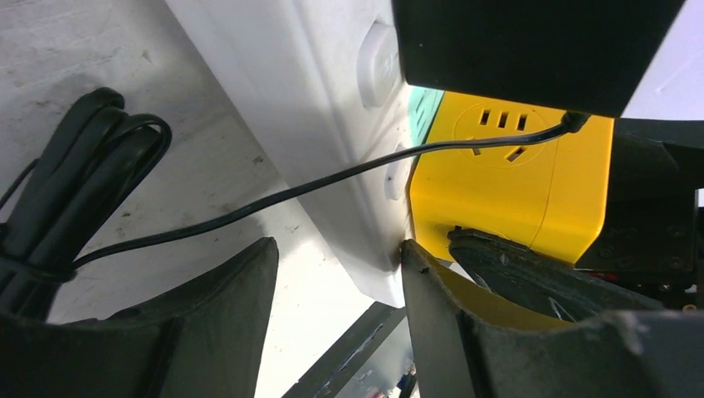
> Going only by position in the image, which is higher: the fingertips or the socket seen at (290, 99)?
the socket seen at (290, 99)
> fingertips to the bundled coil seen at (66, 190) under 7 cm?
no
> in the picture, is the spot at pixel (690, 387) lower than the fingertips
yes
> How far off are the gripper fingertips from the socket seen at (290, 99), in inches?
3.5 in
